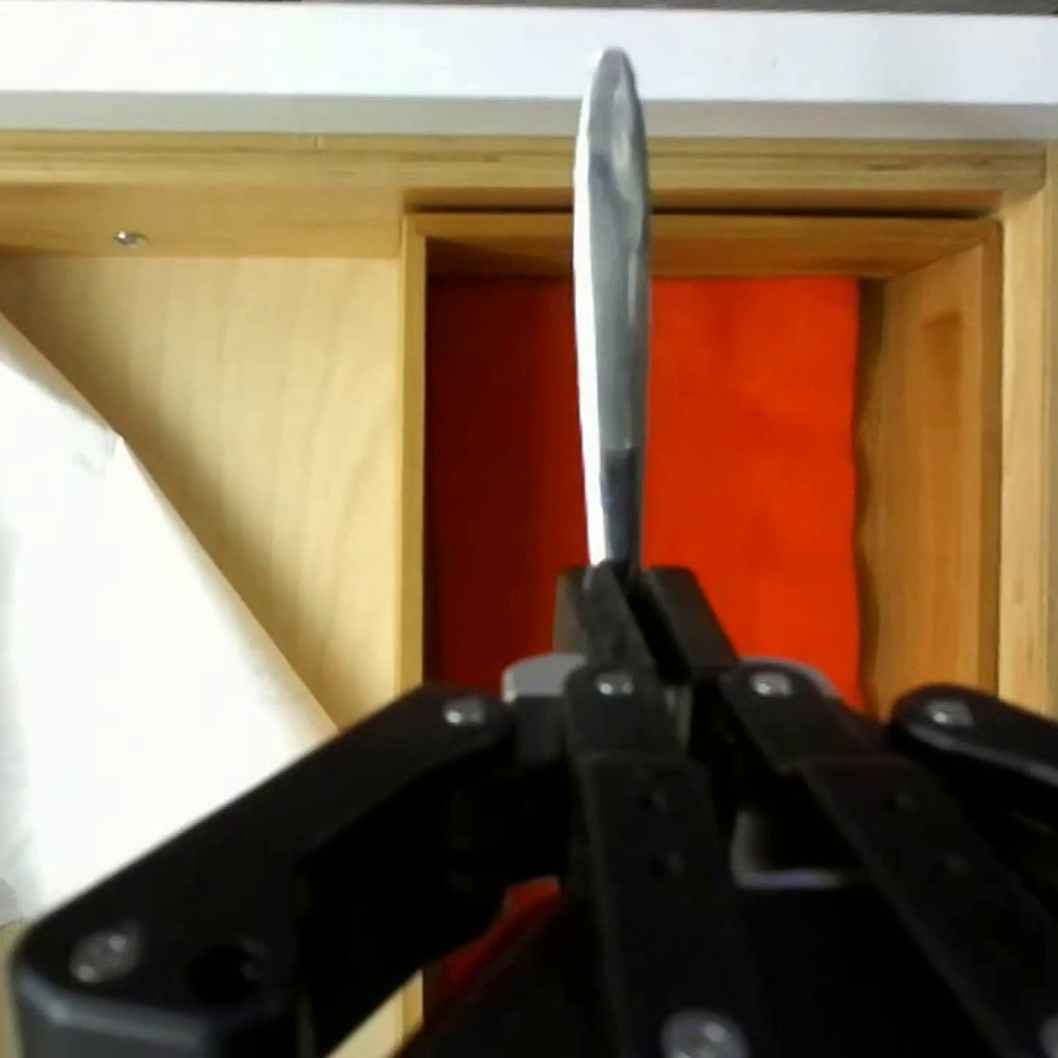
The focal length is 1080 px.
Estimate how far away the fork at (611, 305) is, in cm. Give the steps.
Real span: about 1.1 cm
Endpoints: (575, 305), (648, 305)
Apparent span = 648 - 575 = 73 px
Distance from the camera = focal length * real span / apparent span = 1080 * 1.1 / 73 = 16.3 cm
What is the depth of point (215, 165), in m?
0.250
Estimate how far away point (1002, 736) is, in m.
0.116
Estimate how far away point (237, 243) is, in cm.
30.9
